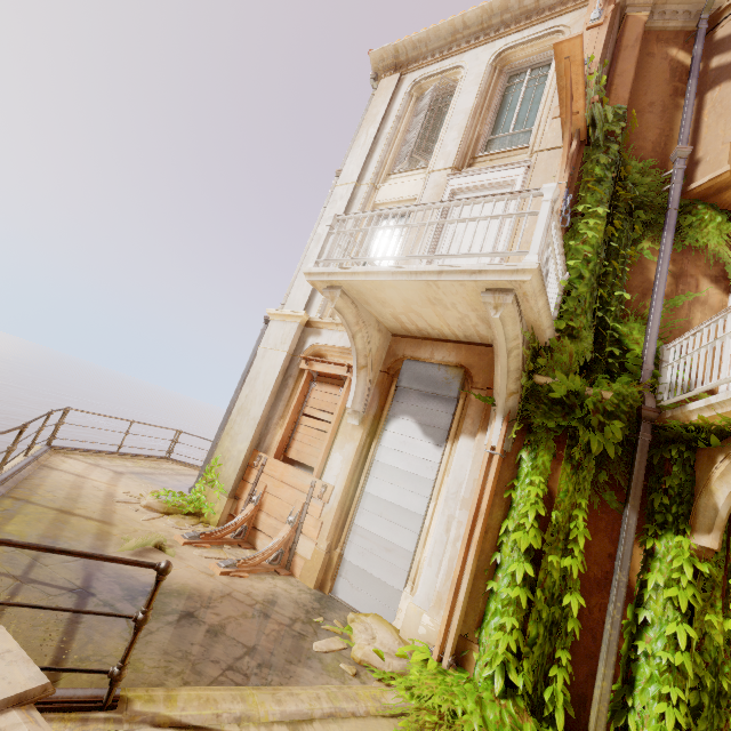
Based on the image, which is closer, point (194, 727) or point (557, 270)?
point (194, 727)

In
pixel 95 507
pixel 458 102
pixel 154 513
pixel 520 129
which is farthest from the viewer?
pixel 458 102

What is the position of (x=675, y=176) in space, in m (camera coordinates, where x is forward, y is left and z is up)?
(5.94, -5.04, 3.07)

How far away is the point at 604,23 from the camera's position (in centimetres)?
647

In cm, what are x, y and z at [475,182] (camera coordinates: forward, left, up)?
(739, -223, 370)

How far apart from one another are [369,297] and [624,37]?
7.20 metres

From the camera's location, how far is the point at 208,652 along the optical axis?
3562 mm

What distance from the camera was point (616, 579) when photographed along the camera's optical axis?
4.34 m

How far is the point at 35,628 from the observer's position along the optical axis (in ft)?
10.2

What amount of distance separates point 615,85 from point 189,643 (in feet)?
34.5

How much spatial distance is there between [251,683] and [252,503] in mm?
3859

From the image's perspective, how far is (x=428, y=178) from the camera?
8172mm

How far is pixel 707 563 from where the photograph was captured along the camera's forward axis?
4176mm

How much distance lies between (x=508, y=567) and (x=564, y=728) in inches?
74.9

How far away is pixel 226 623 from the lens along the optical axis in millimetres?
4160

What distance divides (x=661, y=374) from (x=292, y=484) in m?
6.20

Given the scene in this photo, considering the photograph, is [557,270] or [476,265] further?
[557,270]

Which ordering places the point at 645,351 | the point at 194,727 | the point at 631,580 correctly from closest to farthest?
the point at 194,727, the point at 631,580, the point at 645,351

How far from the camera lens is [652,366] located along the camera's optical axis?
5.15 metres

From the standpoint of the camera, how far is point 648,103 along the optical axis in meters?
6.76

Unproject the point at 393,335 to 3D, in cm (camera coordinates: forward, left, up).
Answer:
(699, -54, 58)

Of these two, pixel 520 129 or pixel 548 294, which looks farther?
pixel 520 129

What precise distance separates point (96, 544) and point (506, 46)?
12554 mm
